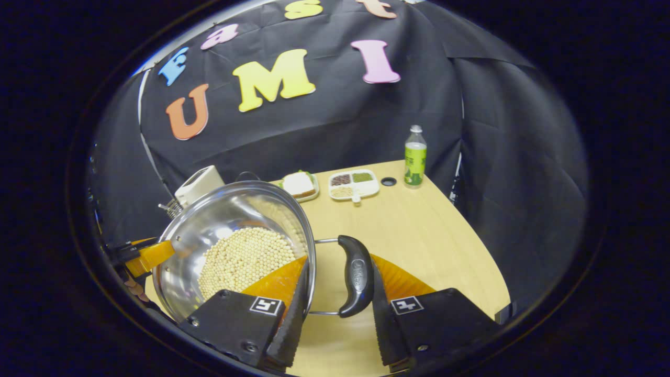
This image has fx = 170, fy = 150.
Q1. In this picture, how far from the camera is the spot at (363, 136) (meters)? Return JSON.
A1. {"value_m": 0.744}

Q2. Depth-wise, which is further back, the spot at (314, 151) or the spot at (436, 221)? Return JSON.
A2. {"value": "spot at (314, 151)"}

Q3. Find the depth of the spot at (240, 205). Measure in meters. Return JSON.
A3. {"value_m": 0.230}

Q4. is the spot at (233, 288) closer than 0.28 metres to the camera
Return JSON.
A4. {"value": true}

Q5. Could you estimate how far the spot at (223, 92) is from the camera (meters)? Return JSON.
A5. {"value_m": 0.528}

